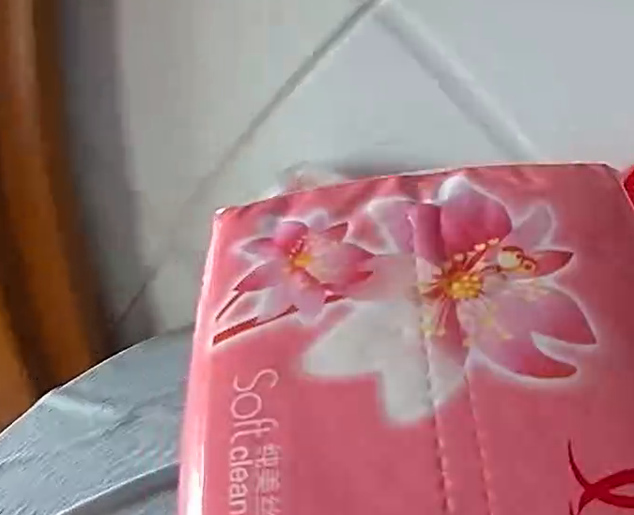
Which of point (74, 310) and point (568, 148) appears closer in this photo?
point (568, 148)

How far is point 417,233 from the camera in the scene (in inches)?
4.28

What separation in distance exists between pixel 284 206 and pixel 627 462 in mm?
83

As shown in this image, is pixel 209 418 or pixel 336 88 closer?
pixel 209 418

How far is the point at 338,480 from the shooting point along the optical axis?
80 mm

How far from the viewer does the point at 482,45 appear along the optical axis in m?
0.588

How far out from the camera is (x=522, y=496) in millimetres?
72

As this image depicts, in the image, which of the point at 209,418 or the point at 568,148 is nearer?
the point at 209,418

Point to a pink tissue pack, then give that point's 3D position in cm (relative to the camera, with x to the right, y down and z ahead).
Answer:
[463, 478], at (2.0, 3.2, 7.6)

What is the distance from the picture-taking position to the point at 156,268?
2.728 feet

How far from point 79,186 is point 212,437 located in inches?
30.85

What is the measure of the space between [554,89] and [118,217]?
609mm

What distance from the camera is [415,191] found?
0.382 ft

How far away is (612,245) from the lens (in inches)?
3.86

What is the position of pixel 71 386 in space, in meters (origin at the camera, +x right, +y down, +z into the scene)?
(-0.340, 0.157, 0.722)

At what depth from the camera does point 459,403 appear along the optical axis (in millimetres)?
84

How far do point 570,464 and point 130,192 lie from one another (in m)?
0.797

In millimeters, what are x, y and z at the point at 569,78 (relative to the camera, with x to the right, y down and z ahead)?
(263, -205, 568)
